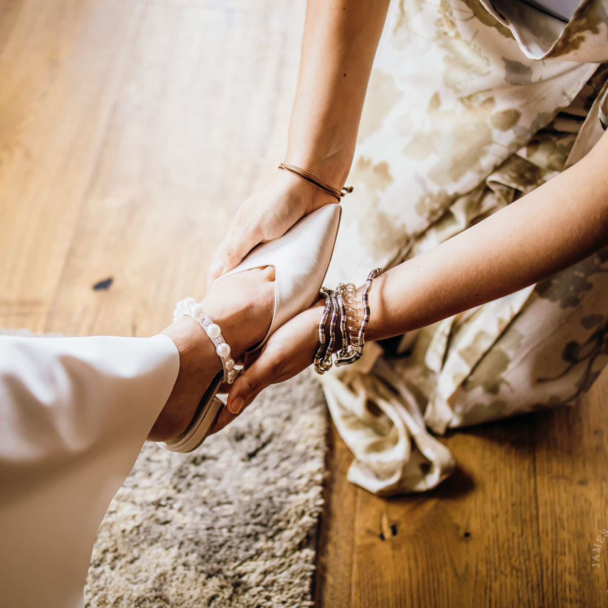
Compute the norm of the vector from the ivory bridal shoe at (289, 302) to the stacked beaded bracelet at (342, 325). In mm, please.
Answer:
45
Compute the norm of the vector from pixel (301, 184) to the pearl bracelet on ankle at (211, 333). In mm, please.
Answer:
144
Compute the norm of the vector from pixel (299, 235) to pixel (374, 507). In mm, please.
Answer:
254
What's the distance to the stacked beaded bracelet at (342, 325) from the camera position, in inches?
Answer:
18
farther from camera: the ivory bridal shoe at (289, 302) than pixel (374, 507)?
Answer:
no
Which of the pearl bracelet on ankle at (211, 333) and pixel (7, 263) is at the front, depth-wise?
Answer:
pearl bracelet on ankle at (211, 333)
